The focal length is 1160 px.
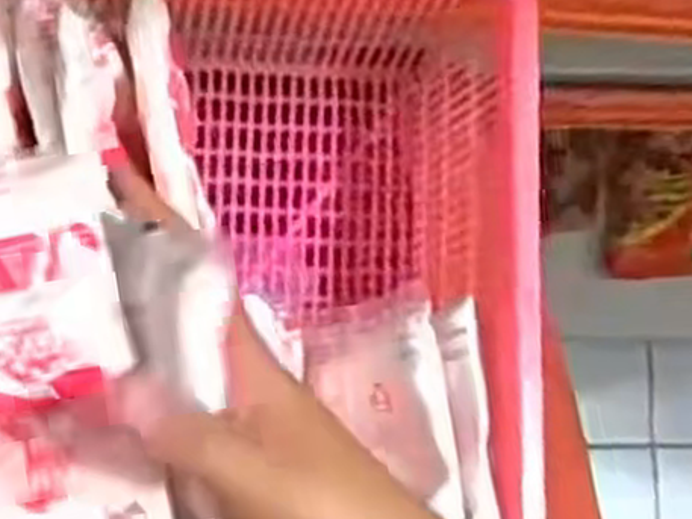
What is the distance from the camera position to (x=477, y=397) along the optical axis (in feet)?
1.537

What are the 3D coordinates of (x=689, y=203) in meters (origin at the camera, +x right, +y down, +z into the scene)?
(0.284, -0.045, 1.043)

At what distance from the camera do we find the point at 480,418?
18.36 inches

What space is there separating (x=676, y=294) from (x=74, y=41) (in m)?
0.770

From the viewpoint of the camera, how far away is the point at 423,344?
464mm

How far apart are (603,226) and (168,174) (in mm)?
681

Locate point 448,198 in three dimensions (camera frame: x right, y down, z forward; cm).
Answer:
(4.4, -2.6, 53.3)

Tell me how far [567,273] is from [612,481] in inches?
10.30

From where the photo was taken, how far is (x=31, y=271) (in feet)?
1.014

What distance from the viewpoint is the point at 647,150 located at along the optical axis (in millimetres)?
1028

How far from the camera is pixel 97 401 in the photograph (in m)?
0.317

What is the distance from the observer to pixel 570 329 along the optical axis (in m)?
1.120

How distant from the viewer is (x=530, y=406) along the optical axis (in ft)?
1.518

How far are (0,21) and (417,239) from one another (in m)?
0.213

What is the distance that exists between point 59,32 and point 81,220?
14.3cm

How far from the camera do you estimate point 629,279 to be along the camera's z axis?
1085 millimetres

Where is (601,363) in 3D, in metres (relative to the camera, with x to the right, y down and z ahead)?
(0.254, 0.108, 1.227)
